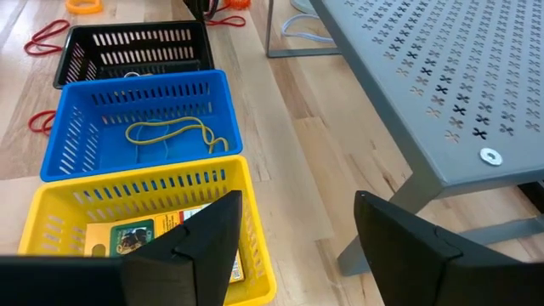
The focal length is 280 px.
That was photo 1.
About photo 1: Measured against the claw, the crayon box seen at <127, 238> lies left.
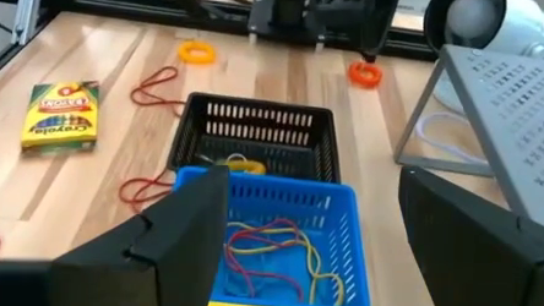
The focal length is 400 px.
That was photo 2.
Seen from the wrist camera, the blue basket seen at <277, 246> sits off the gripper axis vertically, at 7.0 in down.
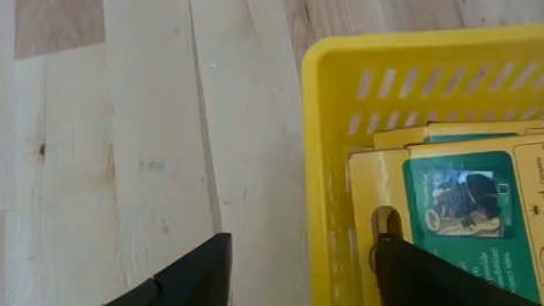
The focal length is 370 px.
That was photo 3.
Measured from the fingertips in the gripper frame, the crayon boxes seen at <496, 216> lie 2.4 in right, 0.3 in up and 0.3 in forward.
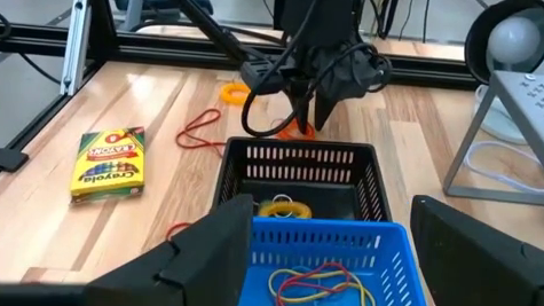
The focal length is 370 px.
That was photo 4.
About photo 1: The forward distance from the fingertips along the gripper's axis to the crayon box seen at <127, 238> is 3.5 in.
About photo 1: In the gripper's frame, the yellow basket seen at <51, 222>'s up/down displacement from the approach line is 2.3 in down.
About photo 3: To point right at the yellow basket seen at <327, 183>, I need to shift 0.2 in right and 0.8 in up.
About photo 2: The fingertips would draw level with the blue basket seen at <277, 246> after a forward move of 7.5 in.
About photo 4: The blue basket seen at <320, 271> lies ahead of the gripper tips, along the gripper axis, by 6.8 in.
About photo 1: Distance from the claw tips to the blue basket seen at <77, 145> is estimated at 9.2 in.
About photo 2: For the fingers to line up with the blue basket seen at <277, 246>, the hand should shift 0.4 in left.
